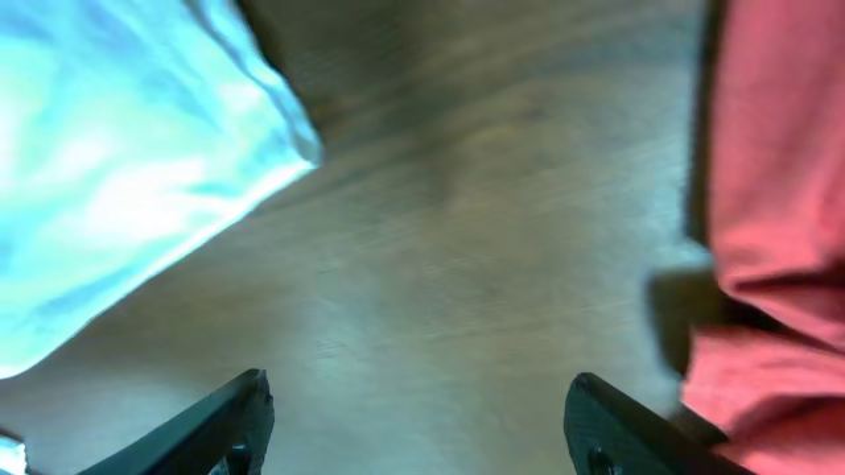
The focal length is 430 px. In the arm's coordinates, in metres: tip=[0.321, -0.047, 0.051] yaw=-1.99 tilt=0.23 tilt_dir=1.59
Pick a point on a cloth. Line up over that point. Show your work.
Cloth: pixel (763, 388)
Spot straight below the gripper: (456, 250)
Gap right in the image ≈ 0.097 m
Gap up in the image ≈ -0.026 m
Image right, in the arm's axes = (cos(yaw), sin(yaw)) = (cos(-1.99), sin(-1.99)) = (-0.407, -0.913)
Image up, in the arm's axes = (-sin(yaw), cos(yaw)) = (0.913, -0.407)
Move = gap right × image right + gap up × image up = 0.097 × (-0.407, -0.913) + (-0.026) × (0.913, -0.407) = (-0.063, -0.078) m
Goal = tip + move = (0.321, -0.047) + (-0.063, -0.078) = (0.258, -0.125) m
Distance to move = √((-0.063)² + (-0.078)²) = 0.100 m
Lined up before the move (within 0.02 m)? 0.100 ≥ 0.02, so no
